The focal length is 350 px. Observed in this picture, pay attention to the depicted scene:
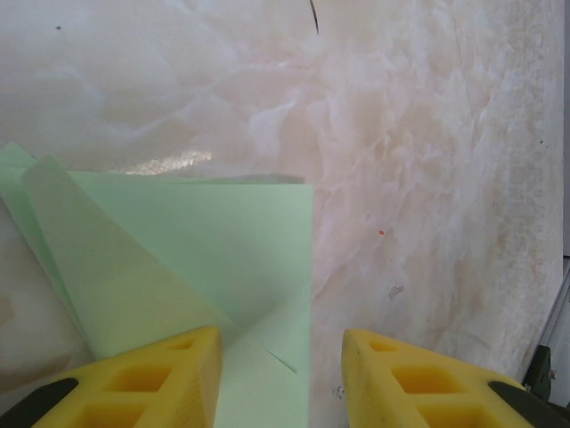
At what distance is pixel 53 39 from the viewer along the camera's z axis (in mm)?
68

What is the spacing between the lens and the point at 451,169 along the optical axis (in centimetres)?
20.5

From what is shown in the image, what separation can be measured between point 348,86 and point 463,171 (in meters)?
0.123

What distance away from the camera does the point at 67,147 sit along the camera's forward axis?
7.1cm

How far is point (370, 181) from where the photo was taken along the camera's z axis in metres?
0.147

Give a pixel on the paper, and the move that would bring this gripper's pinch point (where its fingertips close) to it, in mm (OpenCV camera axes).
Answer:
(223, 242), offset (-16, -27, 2)

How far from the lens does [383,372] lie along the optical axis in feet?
0.221

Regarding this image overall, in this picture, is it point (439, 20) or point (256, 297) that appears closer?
point (256, 297)

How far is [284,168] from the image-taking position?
4.46 inches

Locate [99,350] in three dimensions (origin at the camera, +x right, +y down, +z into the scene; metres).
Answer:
(-0.039, 0.029, 0.076)

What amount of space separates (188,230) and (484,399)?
70 mm

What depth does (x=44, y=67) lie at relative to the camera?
68 mm

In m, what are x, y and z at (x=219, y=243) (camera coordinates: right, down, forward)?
(-0.016, 0.007, 0.095)

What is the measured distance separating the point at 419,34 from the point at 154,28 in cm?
13.9

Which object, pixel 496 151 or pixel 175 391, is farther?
pixel 496 151

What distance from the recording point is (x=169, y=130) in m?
0.086

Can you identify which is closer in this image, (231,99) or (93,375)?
(93,375)

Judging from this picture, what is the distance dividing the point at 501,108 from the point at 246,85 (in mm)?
245
